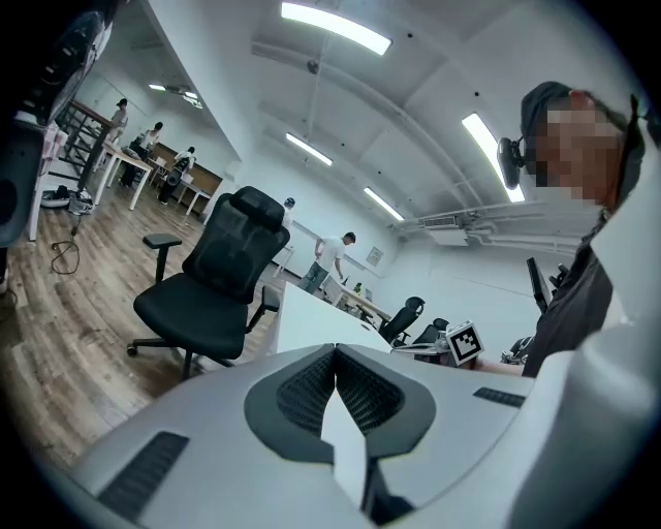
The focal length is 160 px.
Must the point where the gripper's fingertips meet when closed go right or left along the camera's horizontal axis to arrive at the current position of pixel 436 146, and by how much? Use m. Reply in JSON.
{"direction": "right", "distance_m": 1.571}

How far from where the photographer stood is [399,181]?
3243mm

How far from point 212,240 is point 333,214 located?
403.8 cm

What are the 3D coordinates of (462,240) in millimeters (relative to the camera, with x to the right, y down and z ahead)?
(2621, -519, 2637)

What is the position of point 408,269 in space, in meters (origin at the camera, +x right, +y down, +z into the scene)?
(2.113, 0.100, 4.156)

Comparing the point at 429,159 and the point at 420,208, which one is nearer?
the point at 429,159

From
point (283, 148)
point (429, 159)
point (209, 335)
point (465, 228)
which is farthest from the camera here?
point (283, 148)

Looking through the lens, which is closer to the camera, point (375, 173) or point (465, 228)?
point (465, 228)

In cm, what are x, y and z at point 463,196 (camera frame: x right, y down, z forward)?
(242.1, -128.9, 228.1)

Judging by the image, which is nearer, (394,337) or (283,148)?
(394,337)

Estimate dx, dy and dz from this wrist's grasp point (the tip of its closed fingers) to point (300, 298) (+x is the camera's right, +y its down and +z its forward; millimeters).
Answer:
(-155, 90, 559)

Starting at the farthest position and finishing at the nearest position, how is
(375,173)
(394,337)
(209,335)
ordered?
(375,173)
(394,337)
(209,335)

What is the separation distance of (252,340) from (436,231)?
12.474ft

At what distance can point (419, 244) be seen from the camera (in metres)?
4.262

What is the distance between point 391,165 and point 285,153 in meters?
3.128

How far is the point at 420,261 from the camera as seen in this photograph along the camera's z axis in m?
3.876

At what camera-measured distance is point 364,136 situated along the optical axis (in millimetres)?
2627

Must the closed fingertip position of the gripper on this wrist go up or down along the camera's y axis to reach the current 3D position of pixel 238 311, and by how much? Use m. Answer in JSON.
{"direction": "down", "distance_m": 0.209}

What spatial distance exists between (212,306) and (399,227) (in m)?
4.830

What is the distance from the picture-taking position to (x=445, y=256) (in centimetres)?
324.1

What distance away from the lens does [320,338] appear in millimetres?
430

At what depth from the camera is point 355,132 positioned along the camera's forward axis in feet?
8.598

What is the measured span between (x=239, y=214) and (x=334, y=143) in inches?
139.84

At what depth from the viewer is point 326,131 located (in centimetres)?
295.5

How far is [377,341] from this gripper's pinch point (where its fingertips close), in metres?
0.708

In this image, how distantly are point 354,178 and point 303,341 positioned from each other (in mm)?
4421

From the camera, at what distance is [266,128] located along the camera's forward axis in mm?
3387
